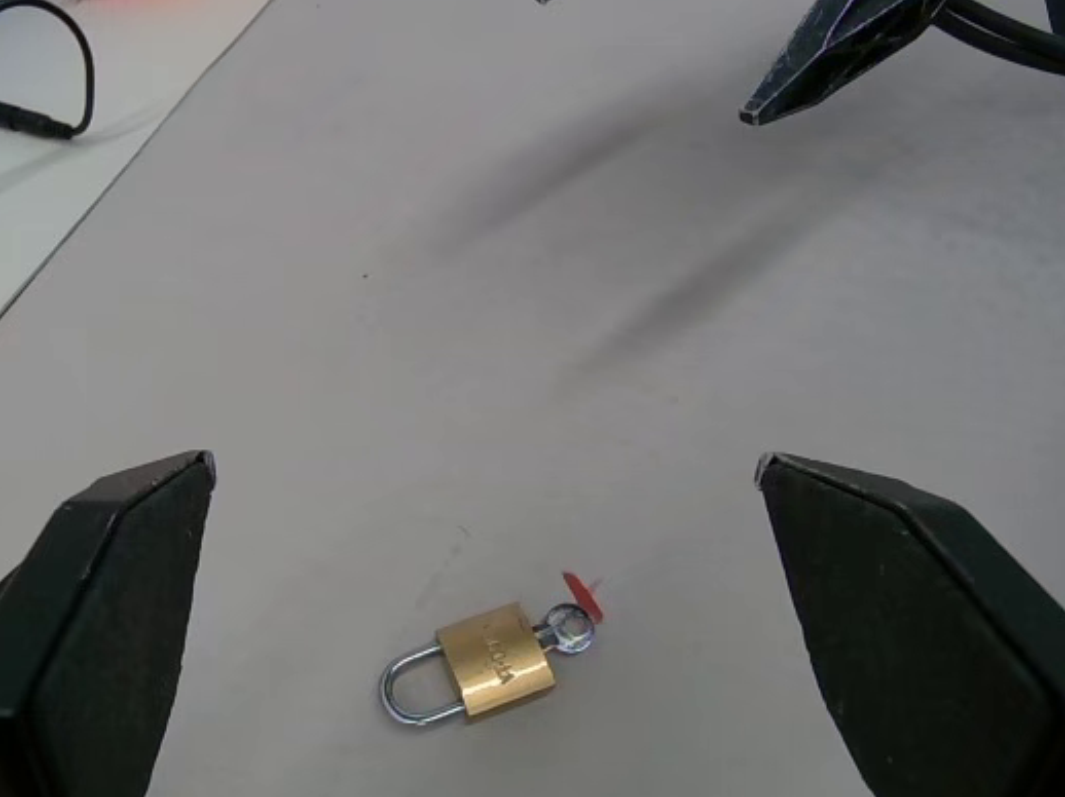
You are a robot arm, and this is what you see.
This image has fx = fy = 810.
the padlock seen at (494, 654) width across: 23 mm
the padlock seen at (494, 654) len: 56 mm
